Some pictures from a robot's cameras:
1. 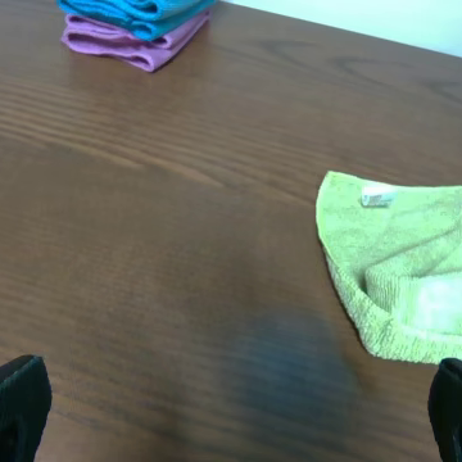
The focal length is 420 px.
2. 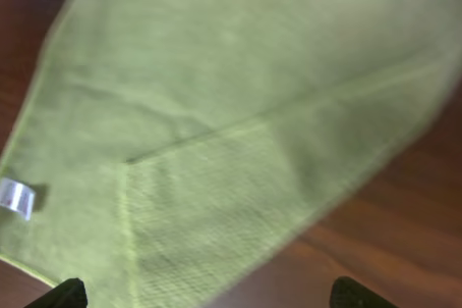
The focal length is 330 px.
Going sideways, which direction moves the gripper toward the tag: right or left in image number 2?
Left
